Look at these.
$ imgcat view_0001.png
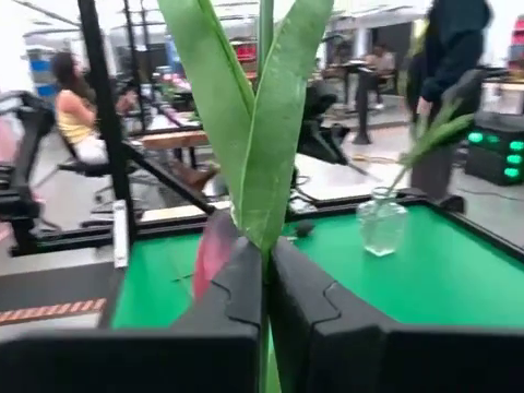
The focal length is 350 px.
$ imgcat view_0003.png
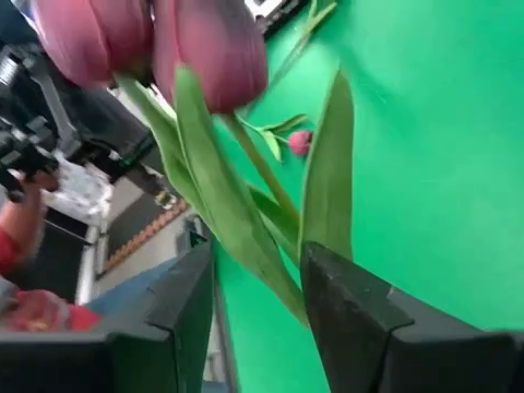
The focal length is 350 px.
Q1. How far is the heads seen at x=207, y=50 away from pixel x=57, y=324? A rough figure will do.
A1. That's roughly 68 centimeters.

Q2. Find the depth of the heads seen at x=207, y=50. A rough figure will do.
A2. Maybe 10 centimeters.

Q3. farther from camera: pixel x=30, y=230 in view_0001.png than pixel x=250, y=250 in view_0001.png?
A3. yes

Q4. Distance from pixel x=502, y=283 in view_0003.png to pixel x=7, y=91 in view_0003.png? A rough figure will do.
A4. It's about 89 centimeters.

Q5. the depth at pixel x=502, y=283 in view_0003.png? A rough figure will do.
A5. Around 29 centimeters.

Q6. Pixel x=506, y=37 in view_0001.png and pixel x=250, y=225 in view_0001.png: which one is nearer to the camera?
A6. Pixel x=250, y=225 in view_0001.png is closest.

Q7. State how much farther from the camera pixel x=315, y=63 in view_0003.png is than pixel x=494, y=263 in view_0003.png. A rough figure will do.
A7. Depth difference is 31 centimeters.

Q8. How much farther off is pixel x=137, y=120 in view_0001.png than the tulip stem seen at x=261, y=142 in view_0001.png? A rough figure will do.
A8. The gap is 228 centimeters.

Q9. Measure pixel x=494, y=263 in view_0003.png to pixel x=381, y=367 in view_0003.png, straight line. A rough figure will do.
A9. It's about 28 centimeters.

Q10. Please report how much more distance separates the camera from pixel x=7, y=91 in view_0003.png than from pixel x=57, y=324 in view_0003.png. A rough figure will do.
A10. Just about 10 centimeters.

